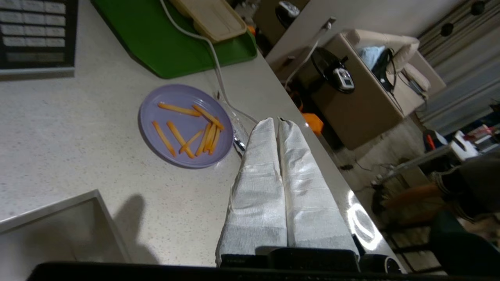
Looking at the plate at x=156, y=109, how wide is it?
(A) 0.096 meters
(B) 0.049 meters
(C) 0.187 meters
C
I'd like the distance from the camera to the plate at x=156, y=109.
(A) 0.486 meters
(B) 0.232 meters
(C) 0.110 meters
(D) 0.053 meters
A
